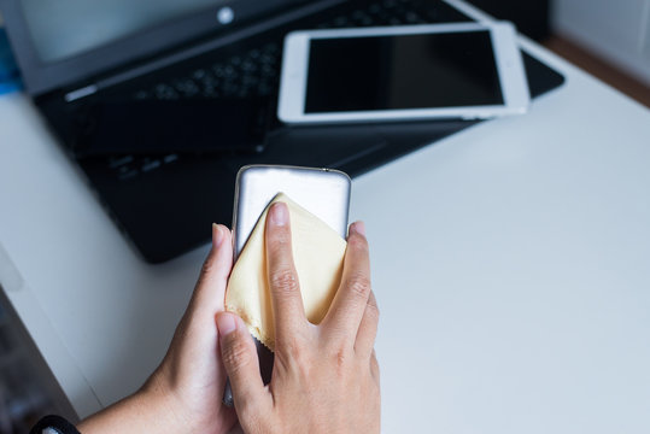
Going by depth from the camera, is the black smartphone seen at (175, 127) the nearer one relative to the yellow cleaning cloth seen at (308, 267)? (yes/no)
No.

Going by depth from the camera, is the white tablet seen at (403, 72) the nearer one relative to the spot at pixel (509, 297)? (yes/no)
No.

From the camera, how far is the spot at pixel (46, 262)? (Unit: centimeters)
Roughly 74.0 centimeters from the viewpoint.

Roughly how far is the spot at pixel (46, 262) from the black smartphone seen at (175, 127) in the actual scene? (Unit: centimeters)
Just about 14.9 centimeters.

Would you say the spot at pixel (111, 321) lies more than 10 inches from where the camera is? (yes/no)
Yes.

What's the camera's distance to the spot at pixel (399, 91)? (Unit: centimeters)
I'd estimate 81.4 centimeters.

